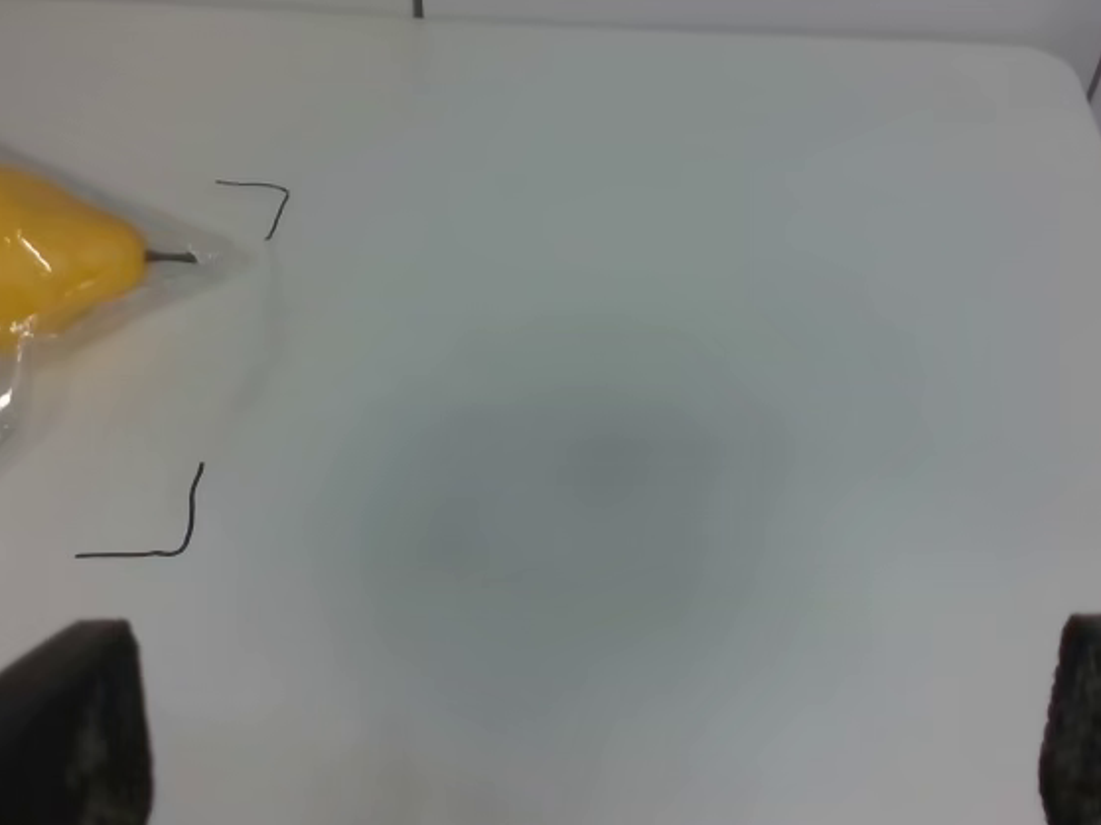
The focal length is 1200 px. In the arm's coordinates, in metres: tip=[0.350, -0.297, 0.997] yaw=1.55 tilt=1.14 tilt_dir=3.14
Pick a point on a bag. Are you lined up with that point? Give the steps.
Bag: pixel (22, 261)
Going straight down, the gripper lands: below the image
Offset right in the image ≈ -0.220 m
Offset up in the image ≈ 0.325 m
Image right, in the arm's axes = (cos(yaw), sin(yaw)) = (cos(1.55), sin(1.55)) = (0.021, 1.000)
Image up, in the arm's axes = (-sin(yaw), cos(yaw)) = (-1.000, 0.021)
Move = offset right × image right + offset up × image up = -0.220 × (0.021, 1.000) + 0.325 × (-1.000, 0.021) = (-0.330, -0.213) m
New position = tip + move = (0.350, -0.297) + (-0.330, -0.213) = (0.020, -0.510) m
Length of the move = √((-0.330)² + (-0.213)²) = 0.393 m
Lined up (within 0.02 m)? 0.393 ≥ 0.02, so no
